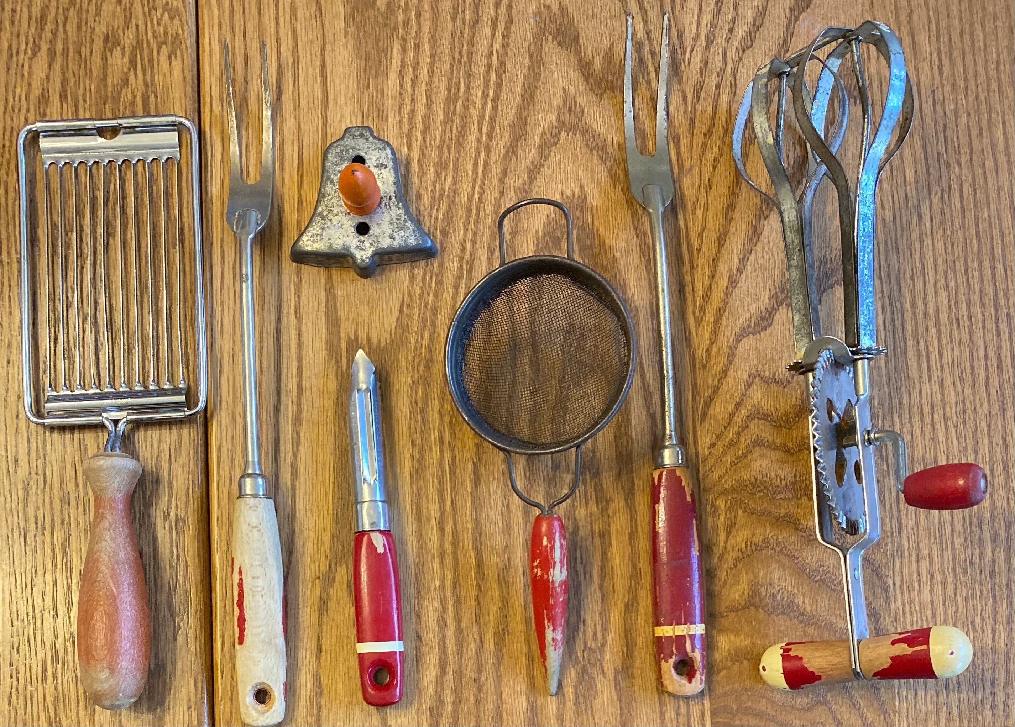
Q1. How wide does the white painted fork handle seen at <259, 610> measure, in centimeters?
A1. 2.2 cm.

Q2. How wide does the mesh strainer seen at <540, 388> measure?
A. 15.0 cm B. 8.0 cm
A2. B

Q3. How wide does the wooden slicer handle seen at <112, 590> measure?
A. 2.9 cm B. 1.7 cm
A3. A

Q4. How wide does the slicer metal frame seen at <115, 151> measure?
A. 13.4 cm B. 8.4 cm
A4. B

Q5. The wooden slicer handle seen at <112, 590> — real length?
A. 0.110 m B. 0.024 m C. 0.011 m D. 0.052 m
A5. A

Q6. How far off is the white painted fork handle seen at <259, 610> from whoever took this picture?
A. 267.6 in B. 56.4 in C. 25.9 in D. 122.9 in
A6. C

